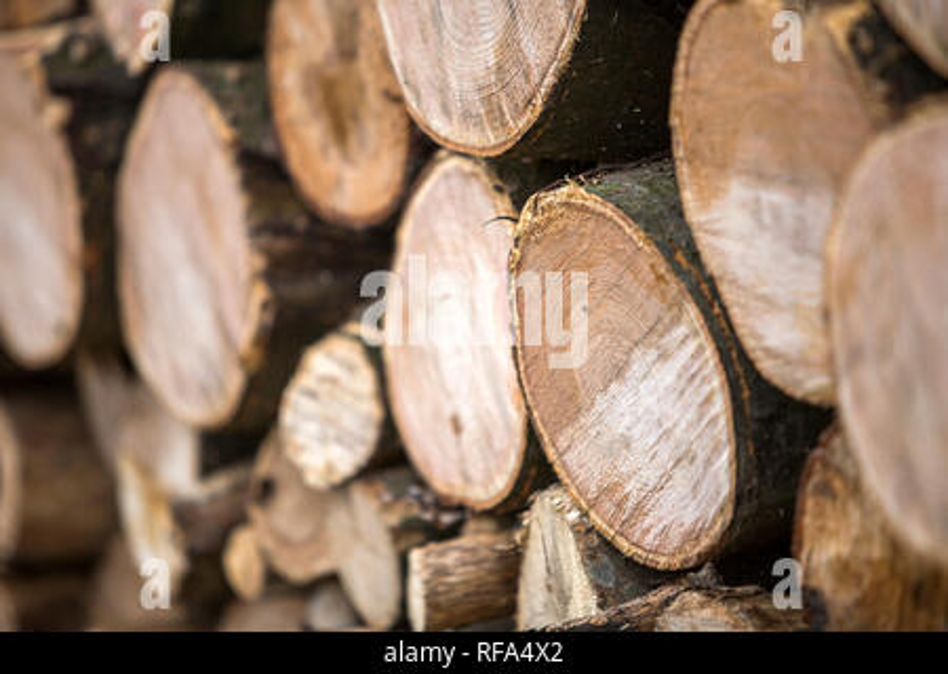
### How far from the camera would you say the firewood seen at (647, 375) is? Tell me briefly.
The depth of the firewood seen at (647, 375) is 33.4 in.

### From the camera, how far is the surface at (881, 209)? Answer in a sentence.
As far as I can tell, the surface at (881, 209) is 26.9 in from the camera.

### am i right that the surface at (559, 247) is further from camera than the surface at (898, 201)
Yes

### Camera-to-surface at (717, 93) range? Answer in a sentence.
The estimated depth of the surface at (717, 93) from the camera is 31.1 in.

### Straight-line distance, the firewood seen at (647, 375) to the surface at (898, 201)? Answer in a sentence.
Taking depth into account, the firewood seen at (647, 375) and the surface at (898, 201) are 8.2 in apart.

